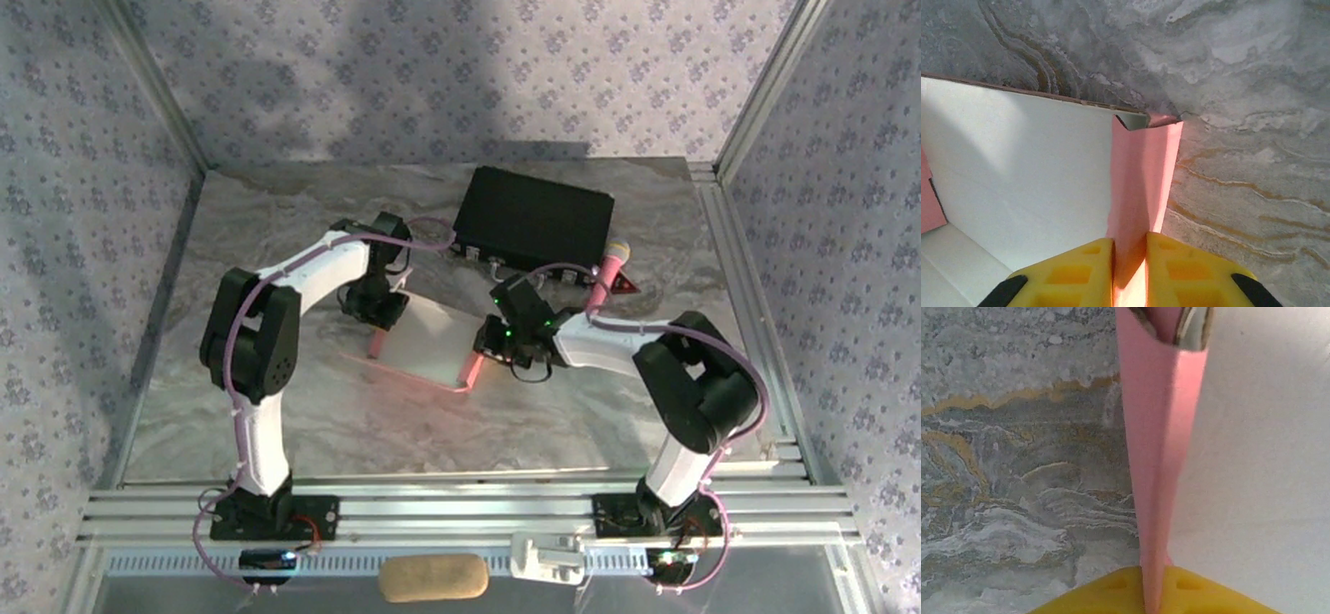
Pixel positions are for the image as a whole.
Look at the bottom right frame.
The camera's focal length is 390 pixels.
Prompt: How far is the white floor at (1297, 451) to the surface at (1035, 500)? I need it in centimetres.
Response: approximately 7.2 centimetres

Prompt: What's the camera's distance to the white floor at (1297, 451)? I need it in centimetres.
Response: approximately 9.7 centimetres

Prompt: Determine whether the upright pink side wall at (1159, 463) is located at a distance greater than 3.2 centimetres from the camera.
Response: yep

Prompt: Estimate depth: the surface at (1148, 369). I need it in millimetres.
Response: approximately 57 millimetres

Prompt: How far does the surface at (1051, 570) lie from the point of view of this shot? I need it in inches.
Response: approximately 4.9 inches

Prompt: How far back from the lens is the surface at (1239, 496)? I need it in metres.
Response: approximately 0.105 metres

